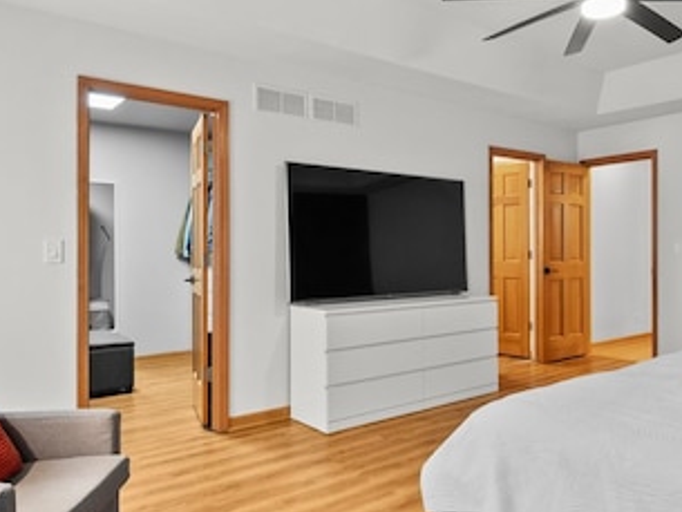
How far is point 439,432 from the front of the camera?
3814mm

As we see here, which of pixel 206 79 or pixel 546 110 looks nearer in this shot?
pixel 206 79

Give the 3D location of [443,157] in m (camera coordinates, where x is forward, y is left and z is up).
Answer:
(5.02, -0.92, 0.85)

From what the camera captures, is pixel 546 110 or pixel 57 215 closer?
pixel 57 215

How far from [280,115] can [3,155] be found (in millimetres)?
1641

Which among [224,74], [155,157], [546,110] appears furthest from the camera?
[155,157]

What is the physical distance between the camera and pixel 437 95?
4818mm

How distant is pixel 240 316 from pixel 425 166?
196cm

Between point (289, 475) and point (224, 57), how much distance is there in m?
2.65

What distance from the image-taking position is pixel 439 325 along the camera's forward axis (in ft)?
14.7

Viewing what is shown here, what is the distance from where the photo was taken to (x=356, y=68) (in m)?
4.22

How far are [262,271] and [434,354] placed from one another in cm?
141

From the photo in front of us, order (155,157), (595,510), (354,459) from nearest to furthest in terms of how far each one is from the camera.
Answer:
(595,510)
(354,459)
(155,157)

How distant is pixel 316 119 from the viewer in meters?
4.39

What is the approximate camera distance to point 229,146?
4081 mm

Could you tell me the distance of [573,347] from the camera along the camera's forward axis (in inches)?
241

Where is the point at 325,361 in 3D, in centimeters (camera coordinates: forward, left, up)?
(391, 7, -68)

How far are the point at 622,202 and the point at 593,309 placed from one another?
158 centimetres

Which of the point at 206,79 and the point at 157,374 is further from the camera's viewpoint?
the point at 157,374

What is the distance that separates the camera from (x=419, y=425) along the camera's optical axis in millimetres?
3992

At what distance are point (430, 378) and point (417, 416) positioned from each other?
33 cm

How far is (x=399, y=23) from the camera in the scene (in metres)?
4.00

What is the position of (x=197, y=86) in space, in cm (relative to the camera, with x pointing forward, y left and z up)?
(398, 87, 109)
